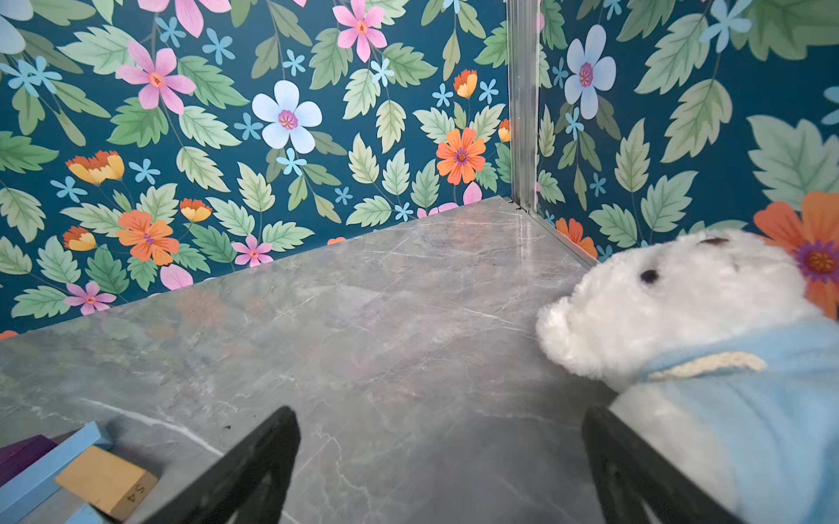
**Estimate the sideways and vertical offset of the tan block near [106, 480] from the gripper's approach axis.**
left: 240 millimetres, then down: 146 millimetres

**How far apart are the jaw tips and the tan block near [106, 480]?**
287 millimetres

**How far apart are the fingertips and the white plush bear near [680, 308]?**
141 millimetres

